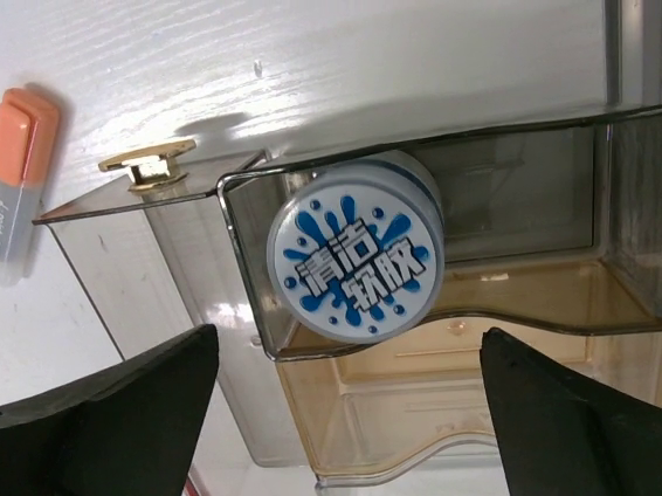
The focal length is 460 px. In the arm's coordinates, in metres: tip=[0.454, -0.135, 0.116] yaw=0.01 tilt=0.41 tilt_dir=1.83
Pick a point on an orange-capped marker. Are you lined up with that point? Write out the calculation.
Orange-capped marker: at (26, 125)
Going straight down, the gripper lands at: (356, 303)
Gap right in the picture: about -0.163 m
Gap up in the picture: about 0.053 m
Picture right, in the arm's axes = (cos(yaw), sin(yaw)) = (cos(0.01), sin(0.01)) = (1.000, 0.010)
Picture up, in the arm's axes = (-sin(yaw), cos(yaw)) = (-0.010, 1.000)
Move = gap right * picture right + gap up * picture up = -0.163 * (1.000, 0.010) + 0.053 * (-0.010, 1.000) = (-0.164, 0.051) m
New position = tip + move = (0.454, -0.135) + (-0.164, 0.051) = (0.290, -0.084) m
Length of the move = sqrt((-0.164)^2 + 0.051^2) = 0.172 m
Lined up (within 0.02 m)? 0.172 >= 0.02, so no
